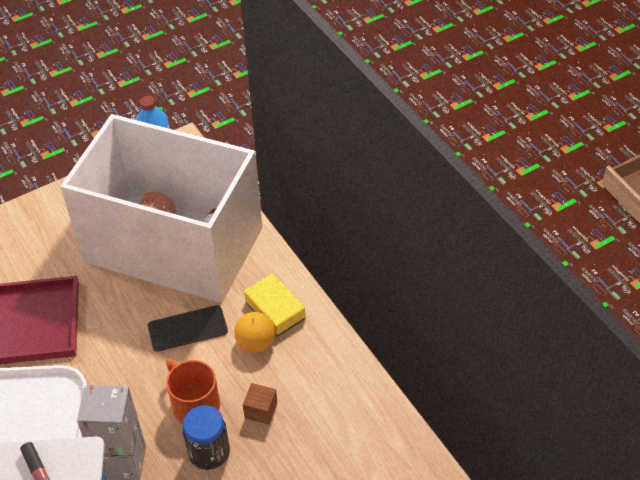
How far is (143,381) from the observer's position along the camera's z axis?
2.023 m

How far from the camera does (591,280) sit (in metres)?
3.237

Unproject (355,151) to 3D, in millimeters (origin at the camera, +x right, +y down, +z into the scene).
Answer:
(67, -167, 2112)

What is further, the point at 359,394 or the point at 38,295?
the point at 38,295

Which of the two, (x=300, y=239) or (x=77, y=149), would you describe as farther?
(x=77, y=149)

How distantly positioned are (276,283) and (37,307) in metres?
0.459

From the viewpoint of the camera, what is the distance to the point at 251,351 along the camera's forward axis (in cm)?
203.0

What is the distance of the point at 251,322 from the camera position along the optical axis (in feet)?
6.616

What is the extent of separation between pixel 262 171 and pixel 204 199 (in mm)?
448

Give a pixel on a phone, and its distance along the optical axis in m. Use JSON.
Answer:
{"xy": [187, 328], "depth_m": 2.085}

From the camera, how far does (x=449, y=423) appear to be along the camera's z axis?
2289mm

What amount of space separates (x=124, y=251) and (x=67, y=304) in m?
0.151

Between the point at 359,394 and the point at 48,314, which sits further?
the point at 48,314

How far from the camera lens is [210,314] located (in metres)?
2.105

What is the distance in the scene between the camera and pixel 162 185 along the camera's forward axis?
2.253 m

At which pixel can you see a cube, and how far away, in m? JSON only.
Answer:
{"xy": [260, 403], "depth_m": 1.933}

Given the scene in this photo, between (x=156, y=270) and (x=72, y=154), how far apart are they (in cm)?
160.5

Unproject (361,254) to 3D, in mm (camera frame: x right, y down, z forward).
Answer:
(86, 30, 2319)

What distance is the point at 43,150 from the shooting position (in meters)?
3.637
